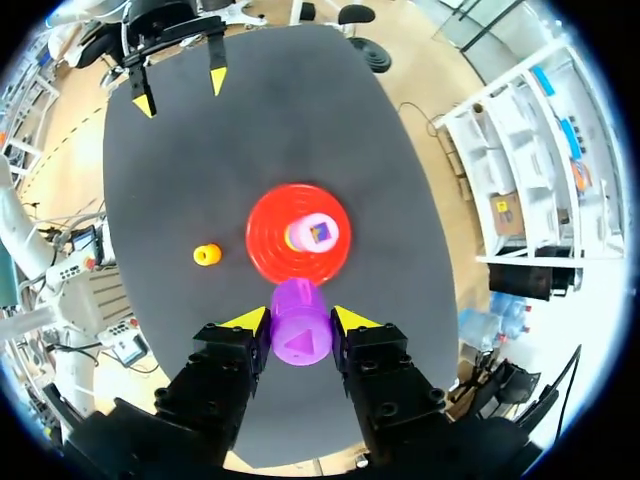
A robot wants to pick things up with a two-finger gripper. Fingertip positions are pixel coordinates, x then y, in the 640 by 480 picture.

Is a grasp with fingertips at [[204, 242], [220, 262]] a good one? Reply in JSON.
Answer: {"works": true}

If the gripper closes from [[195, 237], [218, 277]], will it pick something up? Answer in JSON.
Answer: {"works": true}

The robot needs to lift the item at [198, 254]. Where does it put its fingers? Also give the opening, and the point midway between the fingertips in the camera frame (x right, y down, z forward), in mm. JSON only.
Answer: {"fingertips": [[206, 239], [213, 269]], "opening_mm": 49, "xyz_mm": [-153, 33, 305]}

